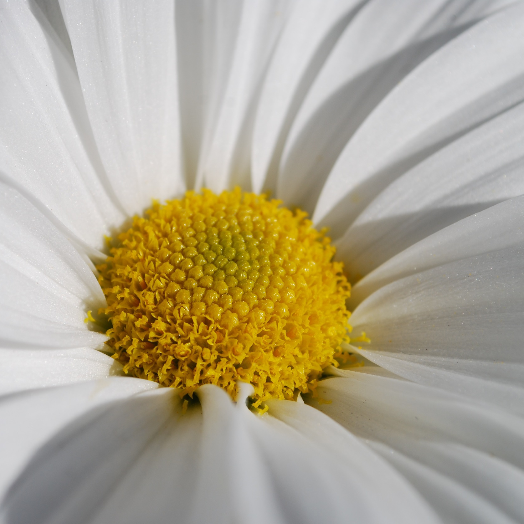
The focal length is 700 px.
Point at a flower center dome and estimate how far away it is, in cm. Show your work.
Position in the image: (224, 296)
Opposite edges: (100, 278), (349, 313)
Apparent size = sqrt((349 - 100)^2 + (313 - 278)^2) = 251 px
Actual size: about 1.6 cm
Distance from the camera = focal length * actual size / apparent size = 700 * 1.6 / 251 = 4.5 cm
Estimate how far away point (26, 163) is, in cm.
4.3
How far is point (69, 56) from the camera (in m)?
0.046
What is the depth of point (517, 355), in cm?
4.0
